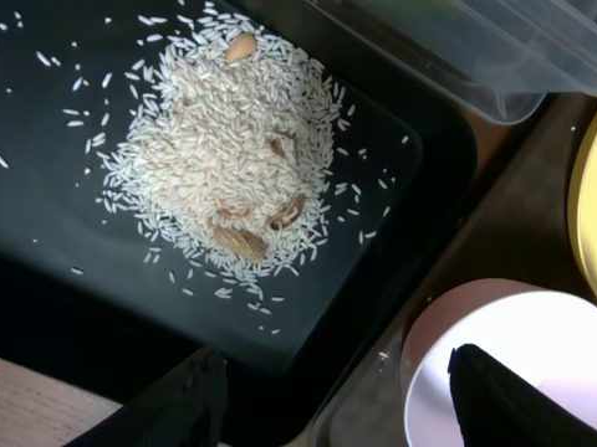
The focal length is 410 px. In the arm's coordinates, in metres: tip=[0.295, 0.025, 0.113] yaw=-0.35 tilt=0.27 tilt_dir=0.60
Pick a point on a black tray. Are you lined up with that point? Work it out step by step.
Black tray: pixel (21, 309)
Spot straight below the gripper: (296, 235)
Error right in the picture: about -0.130 m
Error up in the picture: about -0.031 m
Picture right, in the arm's axes = (cos(yaw), sin(yaw)) = (cos(-0.35), sin(-0.35)) = (0.939, -0.343)
Picture up, in the arm's axes = (-sin(yaw), cos(yaw)) = (0.343, 0.939)
Move = error right * picture right + error up * picture up = -0.130 * (0.939, -0.343) + (-0.031) * (0.343, 0.939) = (-0.133, 0.015) m
New position = tip + move = (0.295, 0.025) + (-0.133, 0.015) = (0.162, 0.040) m
Length of the move = sqrt((-0.133)^2 + 0.015^2) = 0.134 m
Lined up (within 0.02 m)? 0.134 >= 0.02, so no
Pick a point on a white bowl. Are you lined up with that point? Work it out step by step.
White bowl: pixel (540, 329)
Spot straight below the gripper: (296, 235)
Error right in the picture: about 0.135 m
Error up in the picture: about -0.054 m
Picture right, in the arm's axes = (cos(yaw), sin(yaw)) = (cos(-0.35), sin(-0.35)) = (0.939, -0.343)
Picture up, in the arm's axes = (-sin(yaw), cos(yaw)) = (0.343, 0.939)
Move = error right * picture right + error up * picture up = 0.135 * (0.939, -0.343) + (-0.054) * (0.343, 0.939) = (0.108, -0.097) m
New position = tip + move = (0.295, 0.025) + (0.108, -0.097) = (0.403, -0.072) m
Length of the move = sqrt(0.108^2 + (-0.097)^2) = 0.145 m
Lined up (within 0.02 m)? 0.145 >= 0.02, so no
